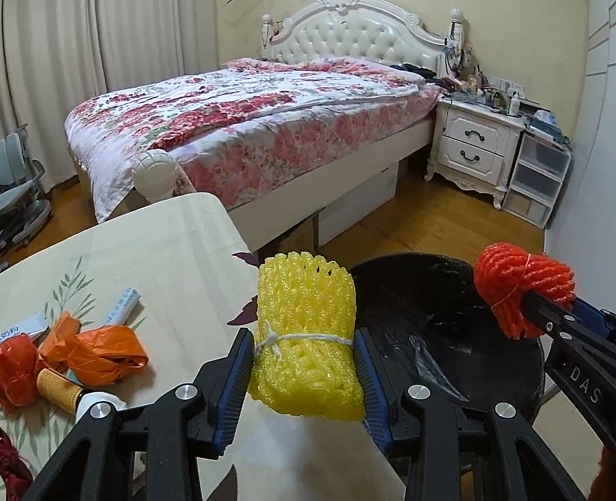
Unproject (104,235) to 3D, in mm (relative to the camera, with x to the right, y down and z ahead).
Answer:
(-246, -21, 298)

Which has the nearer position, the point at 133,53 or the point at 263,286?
the point at 263,286

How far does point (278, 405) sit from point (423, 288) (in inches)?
13.08

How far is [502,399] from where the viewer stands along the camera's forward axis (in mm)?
240

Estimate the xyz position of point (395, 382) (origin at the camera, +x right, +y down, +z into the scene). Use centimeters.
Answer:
(2.7, 4.0, 8.1)

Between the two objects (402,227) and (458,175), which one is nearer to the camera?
(402,227)

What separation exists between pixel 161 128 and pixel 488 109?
1694mm

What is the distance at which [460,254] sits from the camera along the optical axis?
124.5cm

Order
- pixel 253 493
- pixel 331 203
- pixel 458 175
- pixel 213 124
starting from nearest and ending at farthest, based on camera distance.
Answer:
pixel 253 493
pixel 213 124
pixel 331 203
pixel 458 175

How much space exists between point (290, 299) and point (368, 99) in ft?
3.717

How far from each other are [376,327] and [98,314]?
30.6cm

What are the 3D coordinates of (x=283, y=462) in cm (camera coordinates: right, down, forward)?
(-1.3, 11.7, 13.3)

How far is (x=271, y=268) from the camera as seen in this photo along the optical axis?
123 millimetres

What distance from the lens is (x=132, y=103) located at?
1.178 metres

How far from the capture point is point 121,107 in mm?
1150

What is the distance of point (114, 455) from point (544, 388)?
333 mm

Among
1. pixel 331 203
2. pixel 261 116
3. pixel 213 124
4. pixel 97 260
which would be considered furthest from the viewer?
pixel 331 203

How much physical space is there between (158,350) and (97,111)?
1.786m

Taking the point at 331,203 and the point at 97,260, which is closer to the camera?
the point at 97,260

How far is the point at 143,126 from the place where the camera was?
0.631 metres

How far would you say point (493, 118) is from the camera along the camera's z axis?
4.229 ft

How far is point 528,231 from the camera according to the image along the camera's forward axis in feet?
4.561

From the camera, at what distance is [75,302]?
0.215 m
